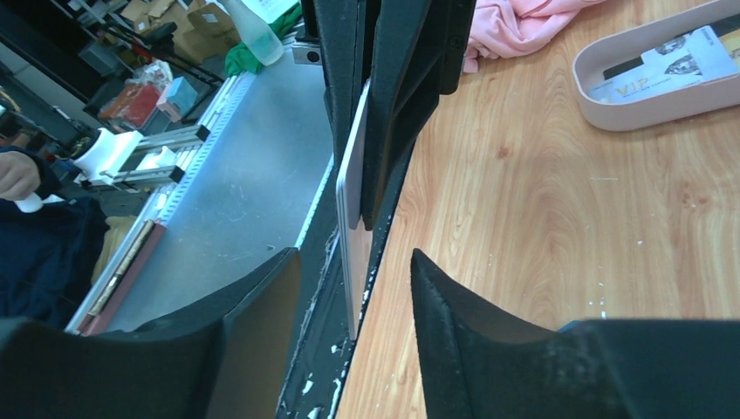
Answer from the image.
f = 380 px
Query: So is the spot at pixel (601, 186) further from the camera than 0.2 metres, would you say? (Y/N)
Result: Y.
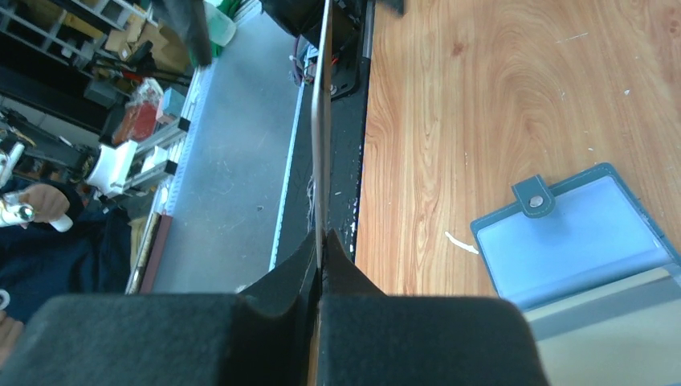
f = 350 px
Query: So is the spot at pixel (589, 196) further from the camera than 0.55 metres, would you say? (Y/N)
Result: N.
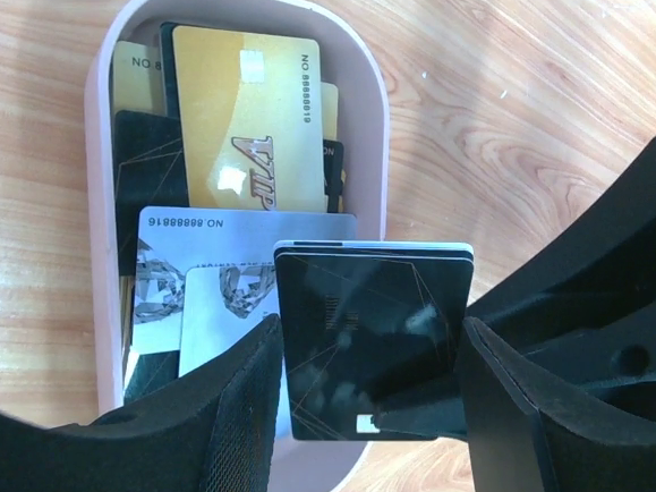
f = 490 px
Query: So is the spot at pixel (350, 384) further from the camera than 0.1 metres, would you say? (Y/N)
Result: Y.
